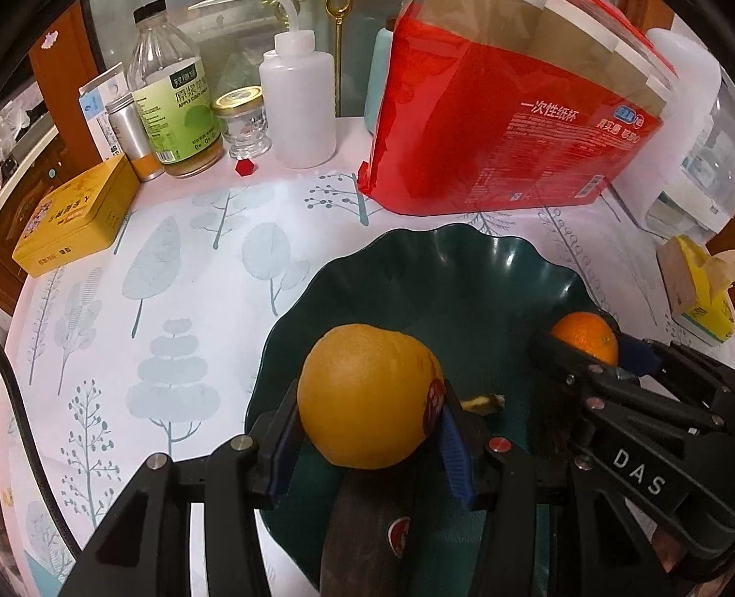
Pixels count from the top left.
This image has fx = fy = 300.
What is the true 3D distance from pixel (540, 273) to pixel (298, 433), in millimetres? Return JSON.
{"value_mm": 178}

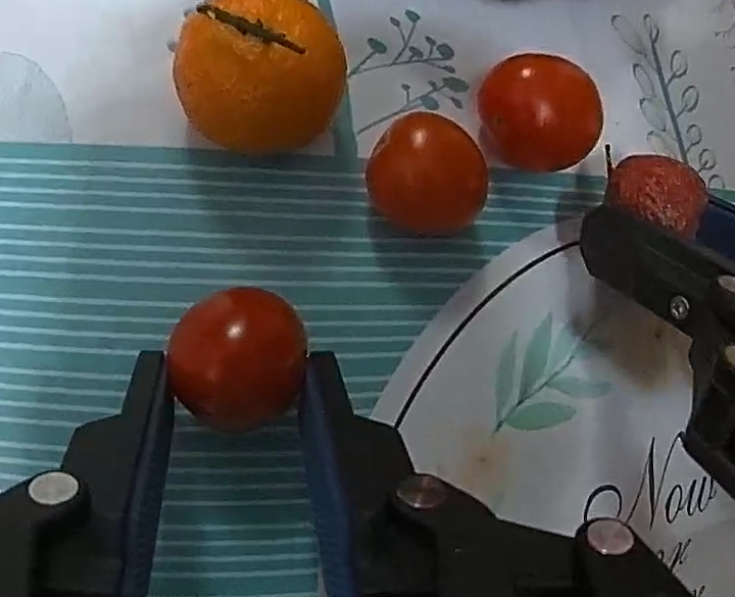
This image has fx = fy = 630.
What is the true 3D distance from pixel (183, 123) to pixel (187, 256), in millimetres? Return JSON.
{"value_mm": 34}

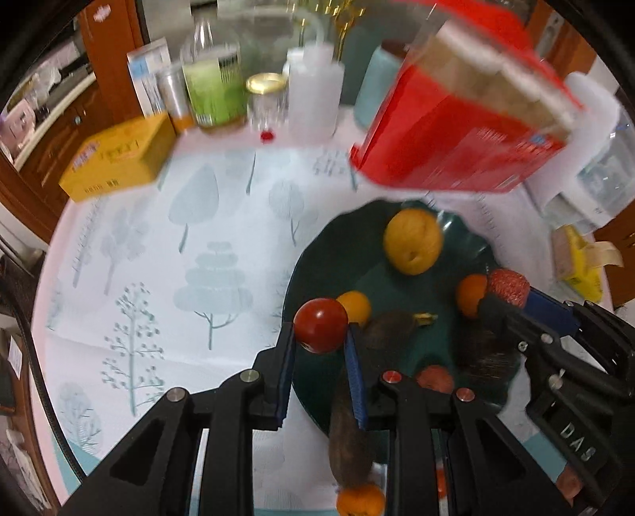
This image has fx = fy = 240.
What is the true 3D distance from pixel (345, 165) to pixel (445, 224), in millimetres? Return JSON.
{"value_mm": 133}

